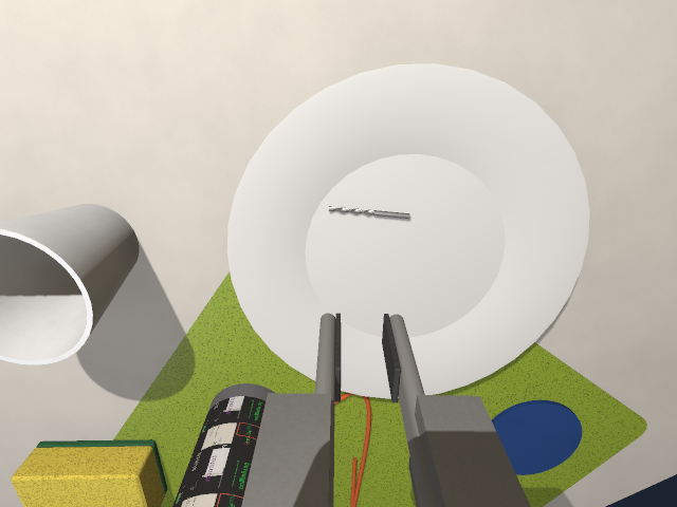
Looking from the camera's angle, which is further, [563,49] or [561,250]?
[561,250]

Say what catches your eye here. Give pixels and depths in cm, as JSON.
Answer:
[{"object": "sponge", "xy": [92, 474], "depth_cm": 32.9}, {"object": "coaster", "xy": [537, 435], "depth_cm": 36.3}, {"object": "cup", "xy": [48, 289], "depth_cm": 26.5}, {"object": "plate", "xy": [424, 267], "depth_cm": 29.3}]

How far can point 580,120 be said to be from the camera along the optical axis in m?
0.258

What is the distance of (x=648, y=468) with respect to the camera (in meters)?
0.390

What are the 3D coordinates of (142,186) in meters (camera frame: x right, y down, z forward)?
(-0.134, -0.046, 0.271)

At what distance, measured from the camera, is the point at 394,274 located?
0.295 meters

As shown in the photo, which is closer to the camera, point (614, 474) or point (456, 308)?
point (456, 308)

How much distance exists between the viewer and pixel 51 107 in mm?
250

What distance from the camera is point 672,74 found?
9.77 inches

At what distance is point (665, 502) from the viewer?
1820 mm

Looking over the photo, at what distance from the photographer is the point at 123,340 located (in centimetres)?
32.0

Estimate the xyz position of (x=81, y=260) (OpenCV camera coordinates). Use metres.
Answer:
(-0.138, 0.004, 0.212)

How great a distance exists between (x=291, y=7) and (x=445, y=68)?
9.7 cm

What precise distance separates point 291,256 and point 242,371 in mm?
119

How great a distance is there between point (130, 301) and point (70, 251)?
0.351ft

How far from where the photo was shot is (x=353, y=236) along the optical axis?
0.283m

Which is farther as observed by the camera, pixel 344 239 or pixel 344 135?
pixel 344 239

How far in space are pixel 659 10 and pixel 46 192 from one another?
40.5 cm
